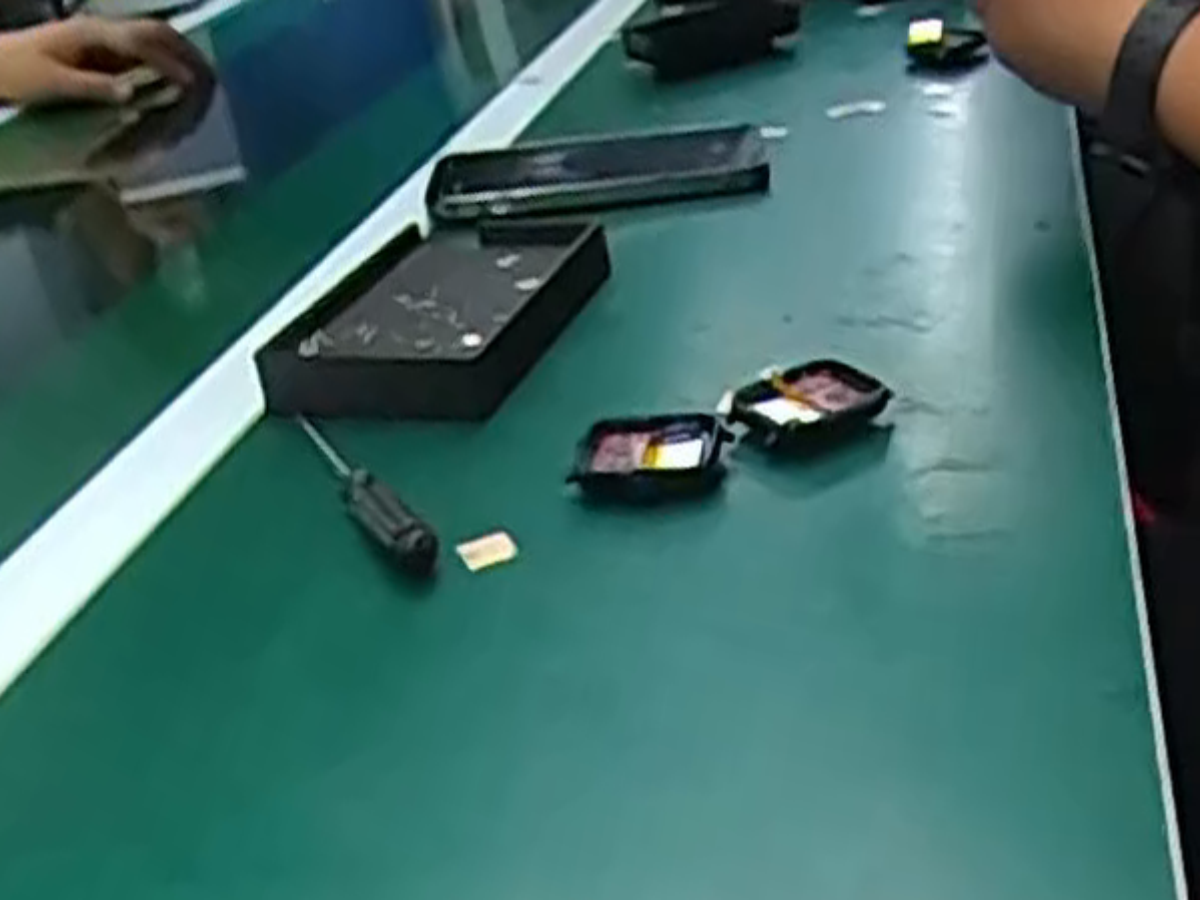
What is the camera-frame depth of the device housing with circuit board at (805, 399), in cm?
48.0
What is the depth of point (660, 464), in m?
0.45
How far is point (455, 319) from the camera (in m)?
0.58
